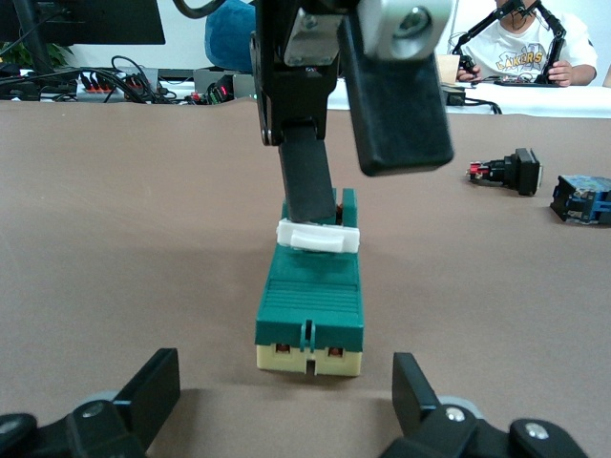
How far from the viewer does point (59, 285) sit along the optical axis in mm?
207

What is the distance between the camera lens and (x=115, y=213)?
29.1 centimetres

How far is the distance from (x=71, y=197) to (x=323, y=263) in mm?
254

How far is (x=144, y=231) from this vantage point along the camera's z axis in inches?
10.43

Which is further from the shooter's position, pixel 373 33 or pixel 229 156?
pixel 229 156

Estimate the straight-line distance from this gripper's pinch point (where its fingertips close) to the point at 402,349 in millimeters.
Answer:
55

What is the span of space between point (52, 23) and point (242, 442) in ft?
3.935

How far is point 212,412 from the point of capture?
14.0cm

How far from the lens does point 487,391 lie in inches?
5.98

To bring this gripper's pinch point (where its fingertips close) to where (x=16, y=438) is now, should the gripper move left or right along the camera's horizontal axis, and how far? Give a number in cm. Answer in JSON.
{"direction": "left", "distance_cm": 6.5}

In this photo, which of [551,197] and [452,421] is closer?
[452,421]

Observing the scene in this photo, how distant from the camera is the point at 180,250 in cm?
24.4

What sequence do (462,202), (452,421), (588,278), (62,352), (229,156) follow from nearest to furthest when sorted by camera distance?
1. (452,421)
2. (62,352)
3. (588,278)
4. (462,202)
5. (229,156)

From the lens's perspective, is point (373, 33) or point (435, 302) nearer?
point (373, 33)

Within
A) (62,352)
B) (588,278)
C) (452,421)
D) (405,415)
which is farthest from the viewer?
(588,278)

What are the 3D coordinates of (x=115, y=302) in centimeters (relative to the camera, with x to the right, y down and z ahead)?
(-10.3, 3.7, 19.5)

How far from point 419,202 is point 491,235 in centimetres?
6.9

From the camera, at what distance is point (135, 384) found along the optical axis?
12.3 centimetres

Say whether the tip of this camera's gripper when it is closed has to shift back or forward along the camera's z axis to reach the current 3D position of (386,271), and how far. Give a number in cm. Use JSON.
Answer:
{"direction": "forward", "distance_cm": 6.5}

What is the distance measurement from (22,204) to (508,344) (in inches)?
14.11

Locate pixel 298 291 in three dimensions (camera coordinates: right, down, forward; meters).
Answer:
(-0.004, 0.025, 0.161)

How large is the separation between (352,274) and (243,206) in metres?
0.159

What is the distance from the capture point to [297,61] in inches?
6.34

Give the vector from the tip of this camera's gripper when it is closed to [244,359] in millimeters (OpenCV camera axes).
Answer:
(-18, -6, 0)

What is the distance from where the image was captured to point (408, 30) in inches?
4.03

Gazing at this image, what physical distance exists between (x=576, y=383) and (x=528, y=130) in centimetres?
55.3

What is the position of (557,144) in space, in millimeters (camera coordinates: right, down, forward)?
(352, -126, 519)
